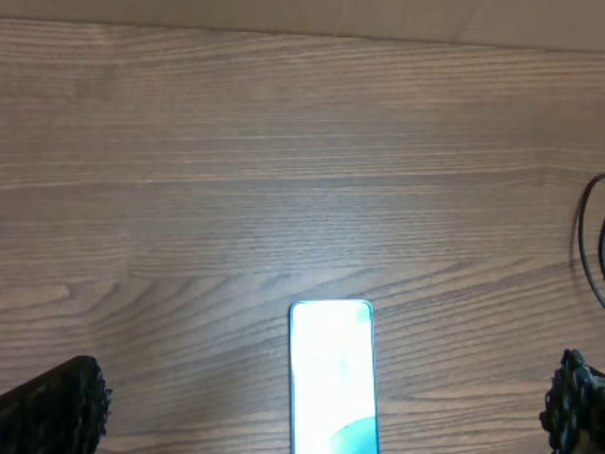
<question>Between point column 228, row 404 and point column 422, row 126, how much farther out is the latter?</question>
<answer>Point column 422, row 126 sits 0.096 meters further back.</answer>
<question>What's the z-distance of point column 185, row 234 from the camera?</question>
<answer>It's roughly 0.432 meters from the lens.</answer>
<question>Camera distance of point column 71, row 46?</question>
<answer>About 0.458 meters.</answer>
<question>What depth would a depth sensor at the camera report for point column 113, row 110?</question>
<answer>Around 0.450 meters.</answer>
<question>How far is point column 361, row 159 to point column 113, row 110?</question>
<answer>Approximately 0.243 meters.</answer>
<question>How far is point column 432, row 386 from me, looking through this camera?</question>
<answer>0.435 meters, roughly.</answer>
